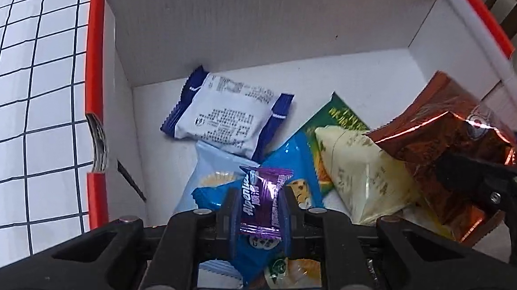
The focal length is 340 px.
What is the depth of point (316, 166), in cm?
23.5
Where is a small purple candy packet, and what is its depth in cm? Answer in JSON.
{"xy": [261, 212], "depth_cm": 15.1}
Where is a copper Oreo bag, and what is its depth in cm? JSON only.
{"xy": [445, 119], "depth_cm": 13.8}
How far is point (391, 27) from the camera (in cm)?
29.0
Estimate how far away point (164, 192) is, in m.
0.229
